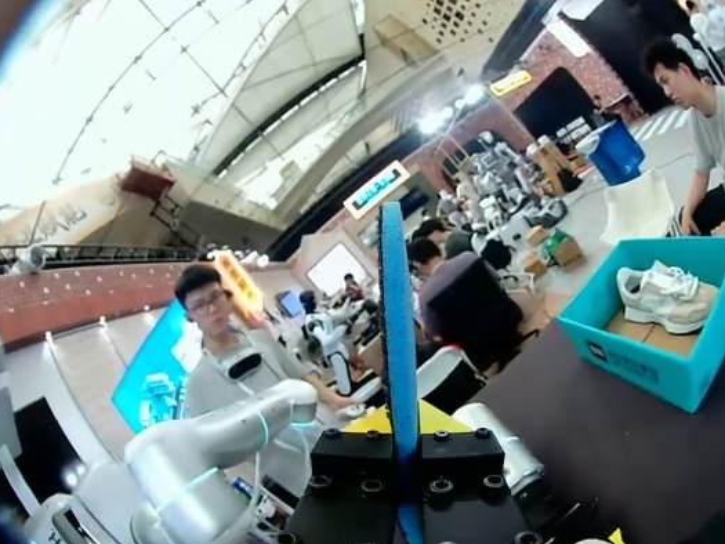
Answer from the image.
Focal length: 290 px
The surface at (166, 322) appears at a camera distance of 1247 millimeters.
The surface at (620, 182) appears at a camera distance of 1923 millimeters.
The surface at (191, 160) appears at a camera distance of 4817 millimeters.
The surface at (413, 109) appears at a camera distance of 6554 millimeters.
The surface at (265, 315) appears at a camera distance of 4835 millimeters.
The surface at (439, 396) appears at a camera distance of 1303 millimeters.
